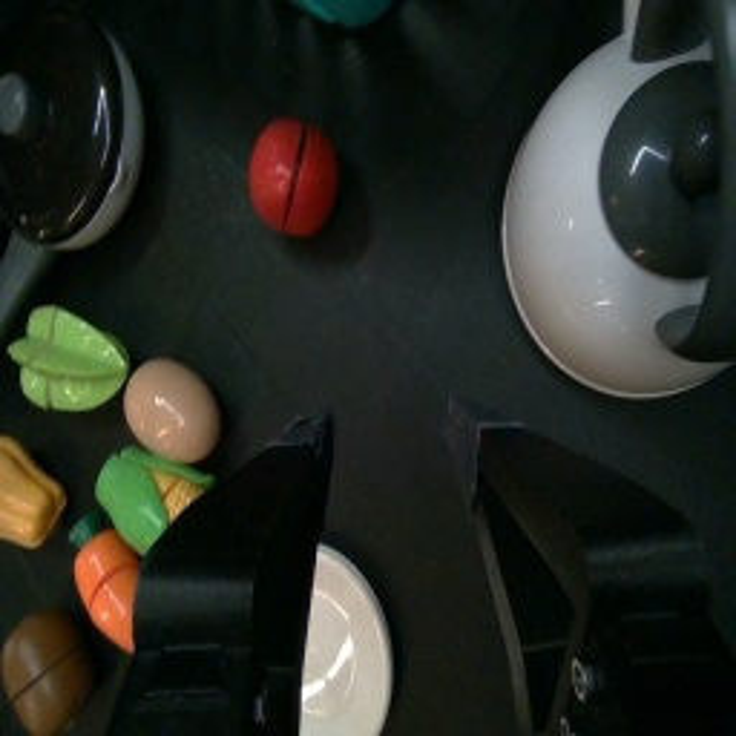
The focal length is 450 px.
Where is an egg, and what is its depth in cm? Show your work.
Pixel: (171, 412)
Endpoints: (125, 411), (217, 411)
Apparent size = 217 − 125 = 92 px
True size ≈ 5.2 cm
Depth = focal length × true size / apparent size = 450 × 5.2 / 92 = 25.4 cm
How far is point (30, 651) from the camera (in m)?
0.281
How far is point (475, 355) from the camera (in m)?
0.236
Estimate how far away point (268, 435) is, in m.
0.268
